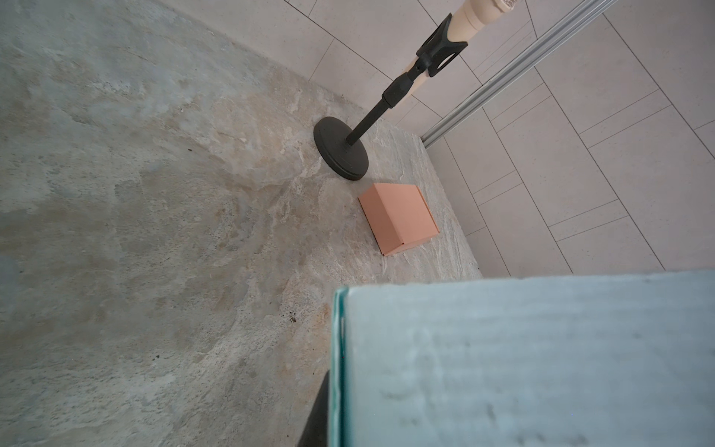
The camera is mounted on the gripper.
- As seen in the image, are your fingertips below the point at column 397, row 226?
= yes
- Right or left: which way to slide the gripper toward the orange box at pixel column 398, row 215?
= right
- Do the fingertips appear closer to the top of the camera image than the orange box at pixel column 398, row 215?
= no
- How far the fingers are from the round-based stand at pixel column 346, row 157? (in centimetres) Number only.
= 37.0
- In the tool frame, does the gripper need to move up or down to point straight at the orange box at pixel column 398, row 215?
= down
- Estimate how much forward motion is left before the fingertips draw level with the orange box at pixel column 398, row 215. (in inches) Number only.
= 12.4
